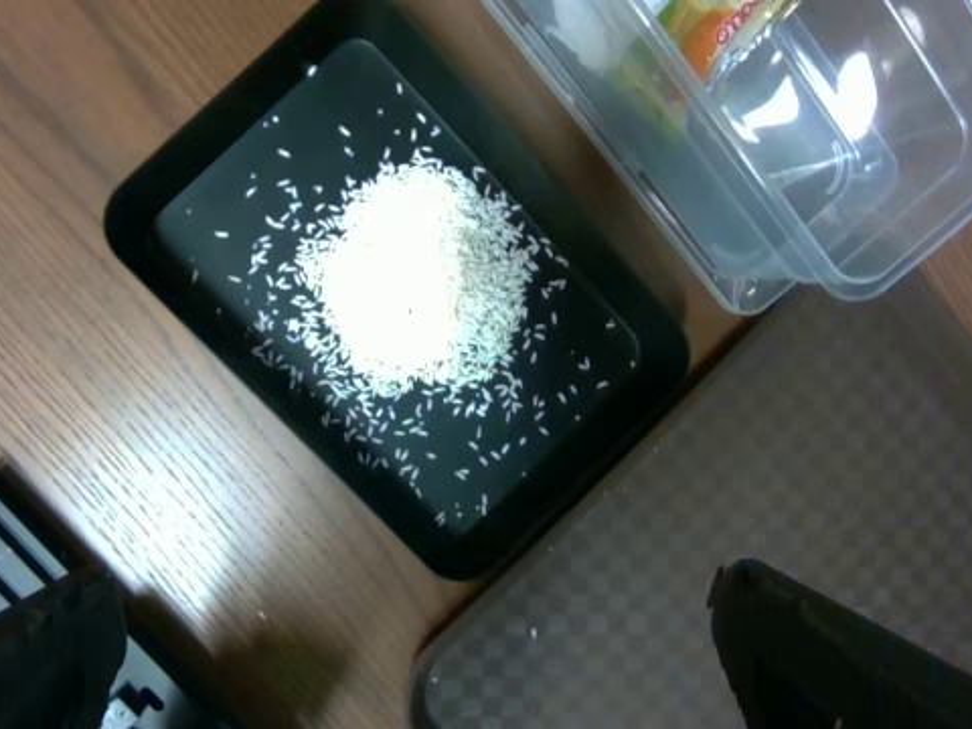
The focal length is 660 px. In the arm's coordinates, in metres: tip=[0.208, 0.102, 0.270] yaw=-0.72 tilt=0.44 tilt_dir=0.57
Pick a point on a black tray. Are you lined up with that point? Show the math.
Black tray: pixel (343, 73)
Going straight down, the gripper lands at: (349, 405)
Gap right in the image ≈ -0.006 m
Gap up in the image ≈ 0.184 m
Image right, in the arm's axes = (cos(yaw), sin(yaw)) = (cos(-0.72), sin(-0.72)) = (0.752, -0.659)
Image up, in the arm's axes = (-sin(yaw), cos(yaw)) = (0.659, 0.752)
Move = gap right × image right + gap up × image up = -0.006 × (0.752, -0.659) + 0.184 × (0.659, 0.752) = (0.117, 0.142) m
New position = tip + move = (0.208, 0.102) + (0.117, 0.142) = (0.325, 0.244) m
Distance to move = √(0.117² + 0.142²) = 0.184 m
Lined up (within 0.02 m)? 0.184 ≥ 0.02, so no
